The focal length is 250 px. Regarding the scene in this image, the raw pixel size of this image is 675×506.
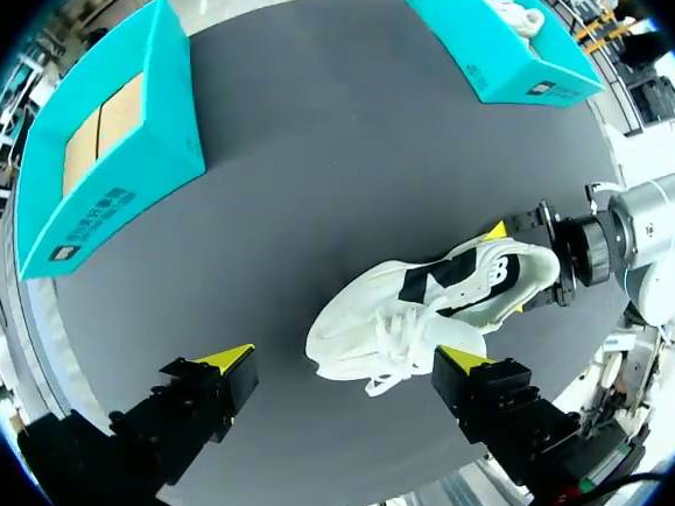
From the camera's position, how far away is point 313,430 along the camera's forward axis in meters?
0.28

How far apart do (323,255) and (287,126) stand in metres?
0.17

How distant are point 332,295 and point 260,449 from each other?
283mm

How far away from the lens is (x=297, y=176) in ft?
0.91

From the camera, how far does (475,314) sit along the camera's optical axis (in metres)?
0.25

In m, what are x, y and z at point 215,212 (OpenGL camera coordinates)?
(-0.149, 0.049, -0.270)

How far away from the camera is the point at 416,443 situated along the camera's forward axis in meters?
0.30

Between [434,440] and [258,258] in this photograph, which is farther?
[434,440]

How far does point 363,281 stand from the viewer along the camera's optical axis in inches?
10.44

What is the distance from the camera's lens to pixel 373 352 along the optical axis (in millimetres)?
215

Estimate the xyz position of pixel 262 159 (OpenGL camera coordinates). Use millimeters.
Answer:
(-91, 113, -273)

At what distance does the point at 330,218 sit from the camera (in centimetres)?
28.1

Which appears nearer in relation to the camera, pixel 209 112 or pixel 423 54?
pixel 209 112

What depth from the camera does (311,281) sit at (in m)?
0.28

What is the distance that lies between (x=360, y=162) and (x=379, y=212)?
2.57 inches

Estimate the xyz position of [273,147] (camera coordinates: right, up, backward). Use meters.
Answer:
(-0.079, 0.128, -0.274)

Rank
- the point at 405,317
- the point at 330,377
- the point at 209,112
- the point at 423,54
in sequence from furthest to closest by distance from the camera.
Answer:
the point at 423,54 > the point at 209,112 > the point at 330,377 > the point at 405,317

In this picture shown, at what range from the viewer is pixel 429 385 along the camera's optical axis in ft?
0.97

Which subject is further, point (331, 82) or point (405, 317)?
point (331, 82)

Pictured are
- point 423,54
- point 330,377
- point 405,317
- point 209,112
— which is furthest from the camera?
point 423,54

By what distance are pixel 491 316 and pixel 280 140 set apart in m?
0.32

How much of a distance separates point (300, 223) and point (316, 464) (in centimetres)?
37.4

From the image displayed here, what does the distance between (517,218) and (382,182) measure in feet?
0.57
